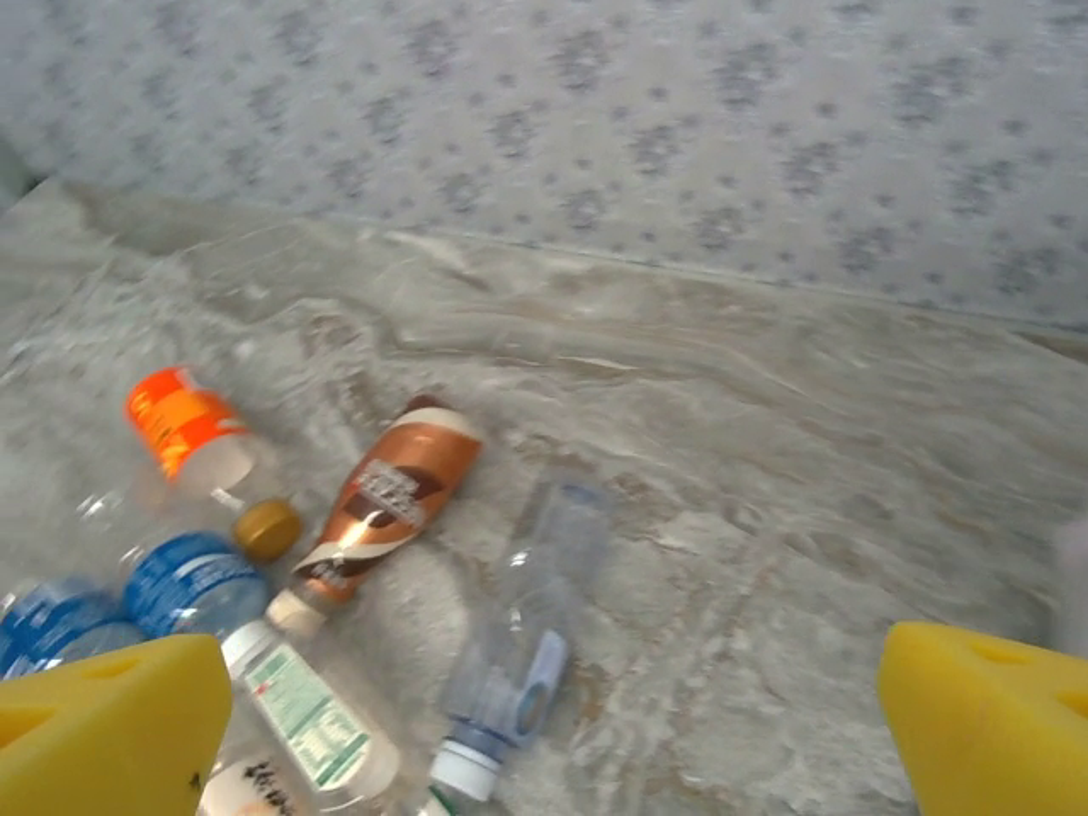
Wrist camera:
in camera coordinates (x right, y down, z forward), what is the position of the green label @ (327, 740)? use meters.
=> (-0.105, 0.159, 0.316)
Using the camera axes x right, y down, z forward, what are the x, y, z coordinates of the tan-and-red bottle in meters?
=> (-0.079, 0.033, 0.408)
